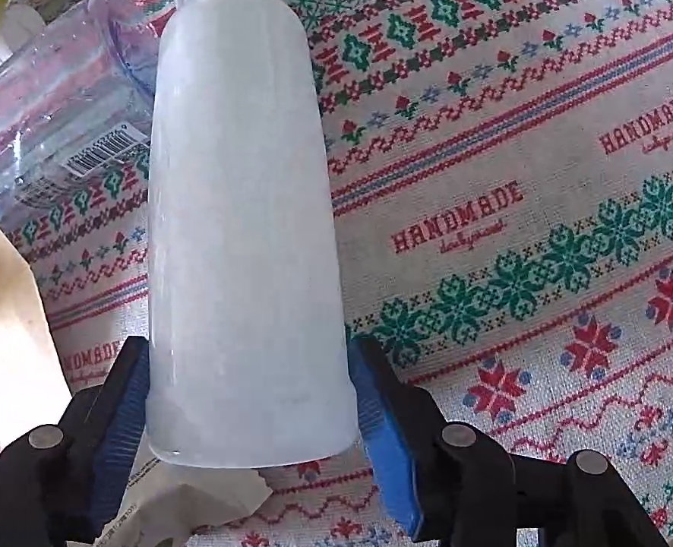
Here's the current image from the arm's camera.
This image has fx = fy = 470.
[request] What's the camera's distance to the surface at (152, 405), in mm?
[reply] It's 97 millimeters away.
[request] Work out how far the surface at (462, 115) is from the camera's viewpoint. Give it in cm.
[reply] Its depth is about 13.3 centimeters.
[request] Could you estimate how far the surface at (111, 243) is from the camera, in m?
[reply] 0.163 meters, roughly.
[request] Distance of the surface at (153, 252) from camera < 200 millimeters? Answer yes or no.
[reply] yes
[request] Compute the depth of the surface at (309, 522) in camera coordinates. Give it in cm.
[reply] That's 12.4 centimeters.
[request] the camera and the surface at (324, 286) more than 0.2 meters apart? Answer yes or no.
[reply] no
